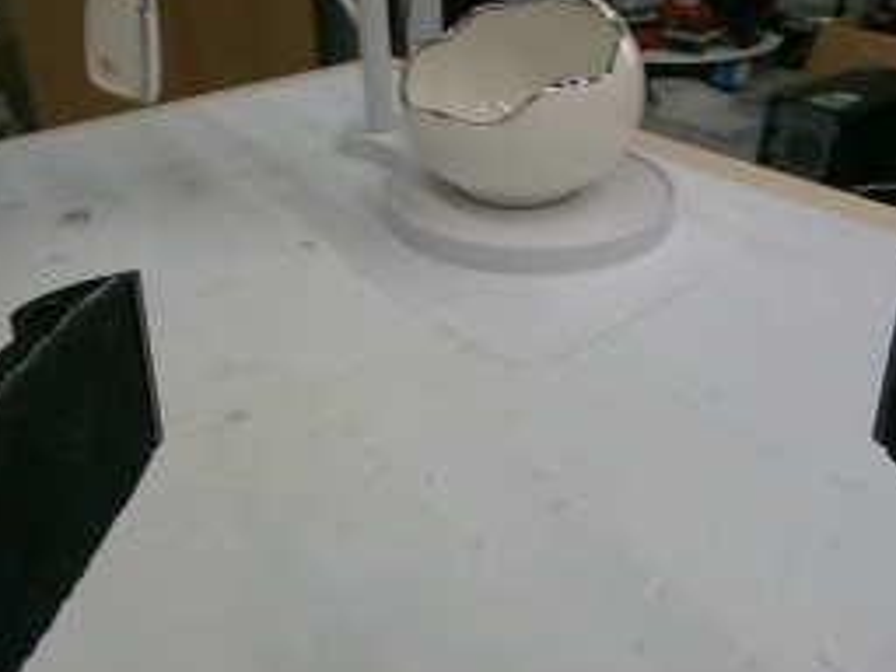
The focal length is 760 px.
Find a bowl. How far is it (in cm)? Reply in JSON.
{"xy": [533, 145], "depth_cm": 37.5}
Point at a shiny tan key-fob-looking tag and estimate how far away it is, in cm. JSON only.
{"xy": [120, 29], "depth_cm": 37.4}
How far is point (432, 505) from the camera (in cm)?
25.1
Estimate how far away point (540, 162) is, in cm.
38.4
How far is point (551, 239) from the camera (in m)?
0.385
